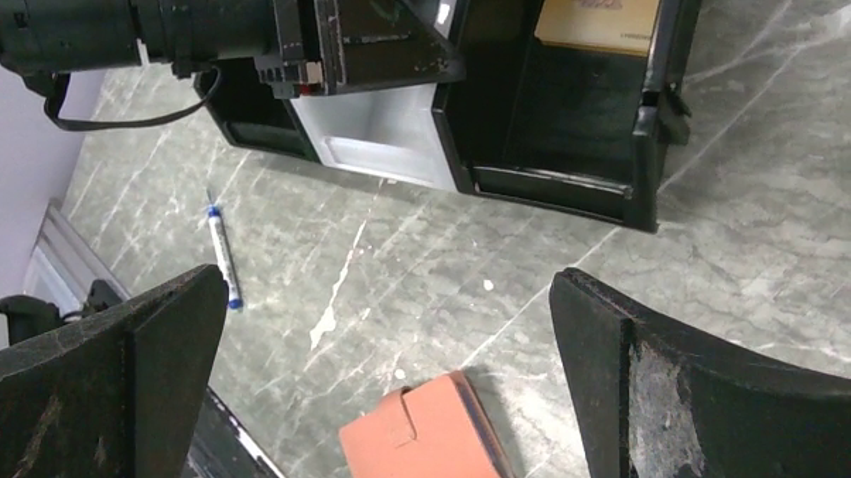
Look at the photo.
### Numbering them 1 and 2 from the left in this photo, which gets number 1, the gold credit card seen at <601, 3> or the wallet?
the wallet

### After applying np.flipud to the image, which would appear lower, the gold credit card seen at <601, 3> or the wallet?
the gold credit card

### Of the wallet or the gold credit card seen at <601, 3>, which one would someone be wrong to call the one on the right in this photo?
the wallet

